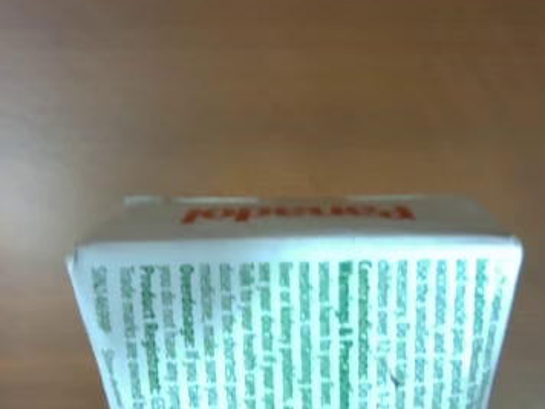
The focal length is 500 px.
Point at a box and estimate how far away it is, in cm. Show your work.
Position in the image: (296, 319)
Edge pixels: (100, 369), (493, 369)
Size in pixels = 493 - 100 = 393 px
Physical size ≈ 4.7 cm
Distance = focal length * physical size / size in pixels = 500 * 4.7 / 393 = 6.0 cm
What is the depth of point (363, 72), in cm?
20.5
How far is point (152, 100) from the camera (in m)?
0.209
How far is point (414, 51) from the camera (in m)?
0.202
